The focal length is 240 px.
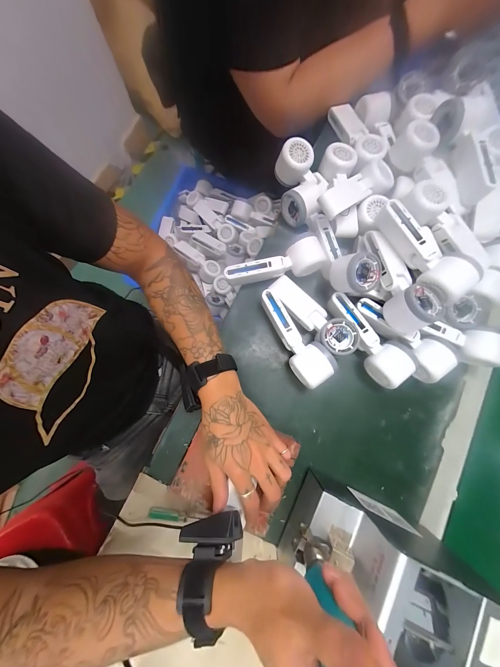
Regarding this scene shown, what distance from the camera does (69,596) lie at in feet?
0.80

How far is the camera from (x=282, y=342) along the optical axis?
0.39m

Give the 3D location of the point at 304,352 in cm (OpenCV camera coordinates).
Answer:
(8.3, 2.9, 36.6)

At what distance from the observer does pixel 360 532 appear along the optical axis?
0.925 feet

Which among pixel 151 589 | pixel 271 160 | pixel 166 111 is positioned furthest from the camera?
pixel 166 111

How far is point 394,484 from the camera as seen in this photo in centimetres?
36.0

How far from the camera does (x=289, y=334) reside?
0.37 meters

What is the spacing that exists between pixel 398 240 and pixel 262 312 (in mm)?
229

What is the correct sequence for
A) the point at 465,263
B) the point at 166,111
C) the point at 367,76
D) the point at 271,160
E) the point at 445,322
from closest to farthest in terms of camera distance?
the point at 465,263, the point at 445,322, the point at 367,76, the point at 271,160, the point at 166,111

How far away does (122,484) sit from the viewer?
0.48m

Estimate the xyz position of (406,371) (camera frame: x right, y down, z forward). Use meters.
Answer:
(0.230, 0.056, 0.350)

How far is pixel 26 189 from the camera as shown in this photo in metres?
0.20

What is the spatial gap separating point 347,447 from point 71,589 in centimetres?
37.0

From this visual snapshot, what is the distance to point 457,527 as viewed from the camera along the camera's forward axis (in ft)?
2.49

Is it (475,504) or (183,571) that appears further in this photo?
(475,504)

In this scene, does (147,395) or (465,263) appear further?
(147,395)

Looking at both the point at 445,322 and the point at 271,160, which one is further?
the point at 271,160

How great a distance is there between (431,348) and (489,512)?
769mm

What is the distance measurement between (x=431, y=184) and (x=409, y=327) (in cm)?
20.8

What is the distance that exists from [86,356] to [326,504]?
0.36m

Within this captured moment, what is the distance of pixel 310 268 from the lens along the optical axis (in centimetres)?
39.5

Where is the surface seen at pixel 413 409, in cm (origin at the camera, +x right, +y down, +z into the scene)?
(26.1, 12.1, 38.1)

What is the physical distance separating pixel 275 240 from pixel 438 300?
0.847ft
